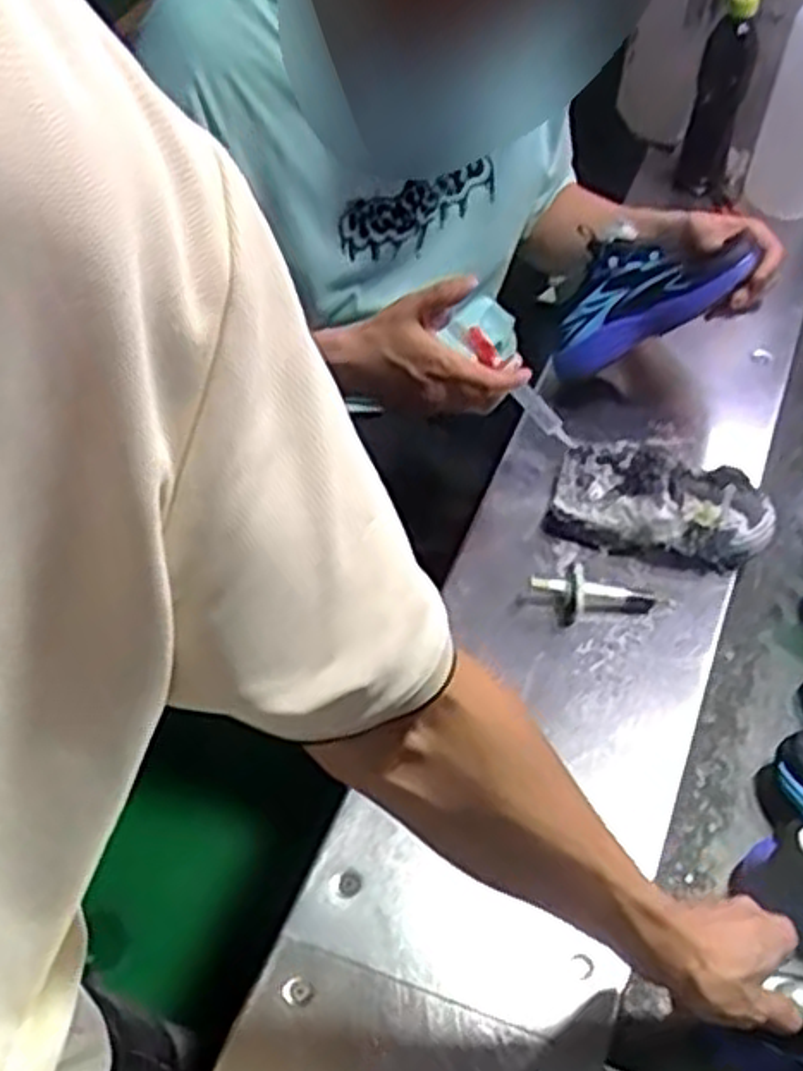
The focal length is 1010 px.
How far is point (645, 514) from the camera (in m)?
0.888
